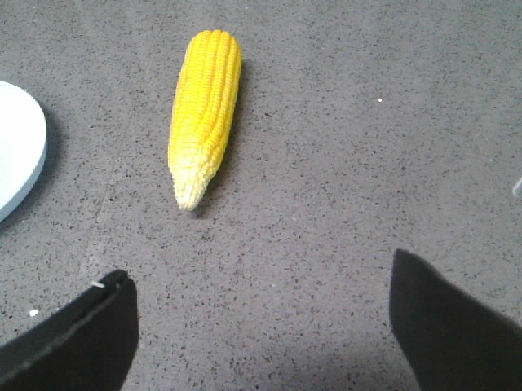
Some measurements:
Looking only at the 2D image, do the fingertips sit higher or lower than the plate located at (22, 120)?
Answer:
Lower.
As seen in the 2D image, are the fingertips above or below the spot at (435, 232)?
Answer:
Below.
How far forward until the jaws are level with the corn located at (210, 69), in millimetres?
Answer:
About 247 millimetres.
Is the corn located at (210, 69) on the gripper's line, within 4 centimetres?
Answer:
Nope.
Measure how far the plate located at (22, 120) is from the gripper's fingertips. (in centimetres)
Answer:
About 32.3 centimetres.
